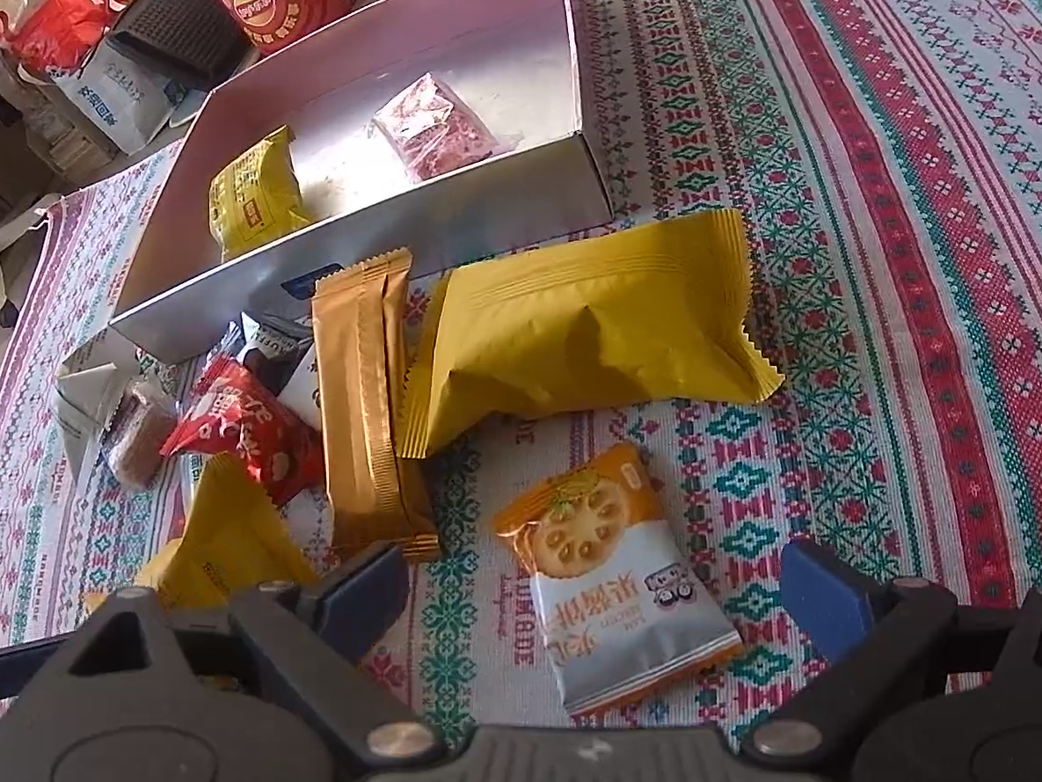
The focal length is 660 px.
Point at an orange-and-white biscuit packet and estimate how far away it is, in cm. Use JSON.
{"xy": [612, 574], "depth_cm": 17.1}
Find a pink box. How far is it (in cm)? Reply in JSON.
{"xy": [388, 240], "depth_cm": 23.9}
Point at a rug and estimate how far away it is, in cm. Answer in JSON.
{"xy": [950, 240], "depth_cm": 20.2}
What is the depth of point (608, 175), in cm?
25.3
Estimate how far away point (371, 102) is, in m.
0.344
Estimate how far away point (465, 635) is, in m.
0.188
